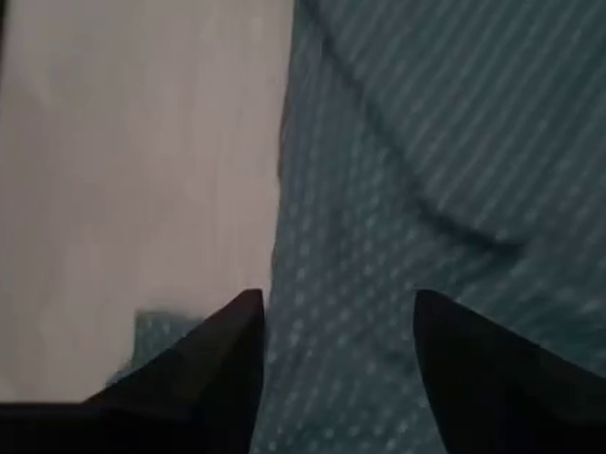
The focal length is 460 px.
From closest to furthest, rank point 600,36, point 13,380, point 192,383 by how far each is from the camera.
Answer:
point 192,383 < point 600,36 < point 13,380

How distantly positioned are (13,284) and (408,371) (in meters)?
0.24

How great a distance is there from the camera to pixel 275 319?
21.8 centimetres

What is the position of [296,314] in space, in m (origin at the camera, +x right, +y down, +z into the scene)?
(-0.003, 0.041, 0.215)

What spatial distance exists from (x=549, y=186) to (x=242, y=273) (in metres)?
0.14

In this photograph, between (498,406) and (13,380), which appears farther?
(13,380)

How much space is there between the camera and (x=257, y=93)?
0.23 metres

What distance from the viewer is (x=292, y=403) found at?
210mm

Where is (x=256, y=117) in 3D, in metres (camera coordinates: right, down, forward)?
(-0.024, -0.055, 0.234)

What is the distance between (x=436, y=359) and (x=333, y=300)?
0.12 metres

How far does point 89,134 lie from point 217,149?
0.290ft

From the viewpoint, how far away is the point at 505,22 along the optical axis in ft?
0.64

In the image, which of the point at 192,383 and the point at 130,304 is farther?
the point at 130,304

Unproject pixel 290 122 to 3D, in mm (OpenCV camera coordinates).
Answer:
(-6, -51, 227)

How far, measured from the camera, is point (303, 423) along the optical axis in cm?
20.5

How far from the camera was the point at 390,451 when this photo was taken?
0.19 metres

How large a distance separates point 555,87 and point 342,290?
120 mm

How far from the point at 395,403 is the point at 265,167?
0.12 m

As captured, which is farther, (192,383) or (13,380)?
(13,380)

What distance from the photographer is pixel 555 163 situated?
0.18 m

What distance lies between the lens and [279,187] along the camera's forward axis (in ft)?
0.74

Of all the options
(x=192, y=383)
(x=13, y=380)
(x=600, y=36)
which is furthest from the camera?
(x=13, y=380)

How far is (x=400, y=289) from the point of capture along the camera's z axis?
0.20 m
